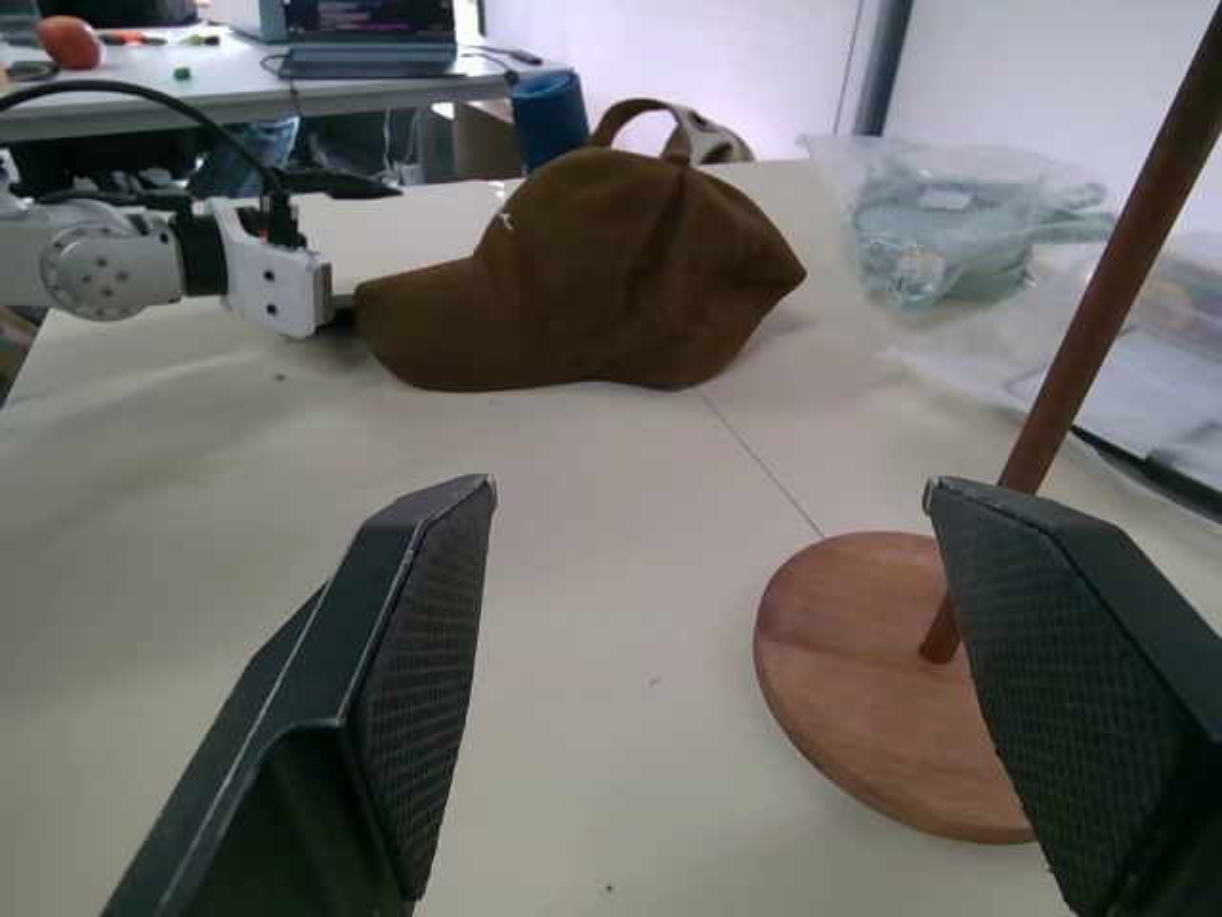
The hat stand at pixel (867,686), as compared with the brown fabric at pixel (625,268), is found further to the right in the image.
depth from camera, the brown fabric at pixel (625,268) vs the hat stand at pixel (867,686): farther
The way the hat stand at pixel (867,686) must go, vertically in the frame, to land at the brown fabric at pixel (625,268) is up.
